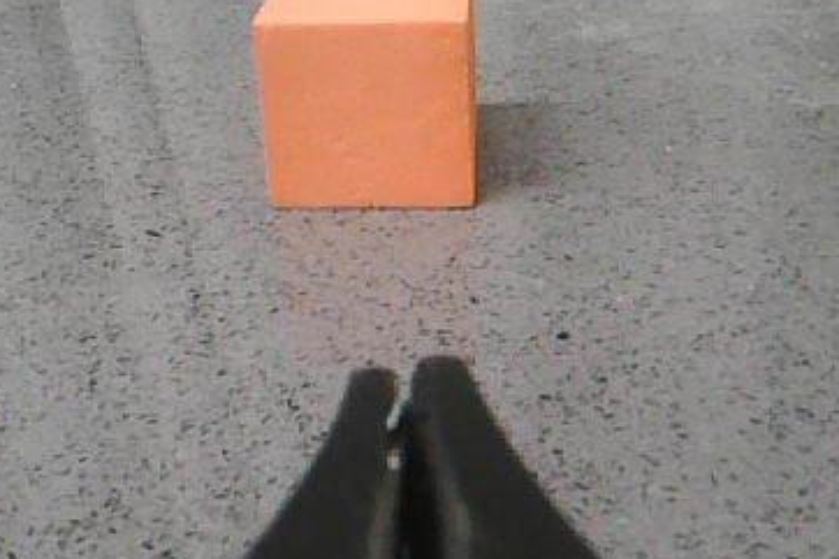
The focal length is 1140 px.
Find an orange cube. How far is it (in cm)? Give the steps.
Location: (362, 42)
Opposite edges: (260, 83), (473, 83)
Apparent span = 473 - 260 = 213 px
Actual span ~ 6.1 cm
Depth = focal length * actual span / apparent span = 1140 * 6.1 / 213 = 32.6 cm
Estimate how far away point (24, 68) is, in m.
0.460
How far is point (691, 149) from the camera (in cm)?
37.1
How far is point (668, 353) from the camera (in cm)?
27.3
